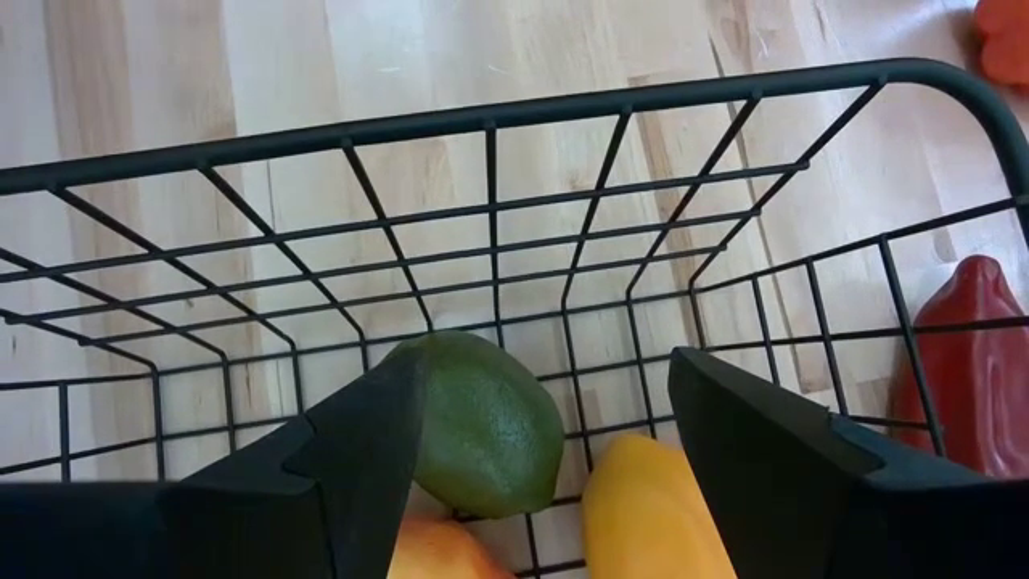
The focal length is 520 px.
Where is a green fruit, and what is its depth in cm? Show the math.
Location: (491, 449)
Opposite edges: (465, 333), (501, 516)
Size in pixels = √((501 − 465)² + (516 − 333)²) = 187 px
Physical size ≈ 6.2 cm
Depth = focal length × physical size / size in pixels = 520 × 6.2 / 187 = 17.2 cm
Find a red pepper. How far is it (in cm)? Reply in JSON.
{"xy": [973, 361], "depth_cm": 19.6}
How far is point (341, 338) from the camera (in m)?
0.216
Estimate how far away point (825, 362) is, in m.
0.224
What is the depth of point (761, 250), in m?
0.230
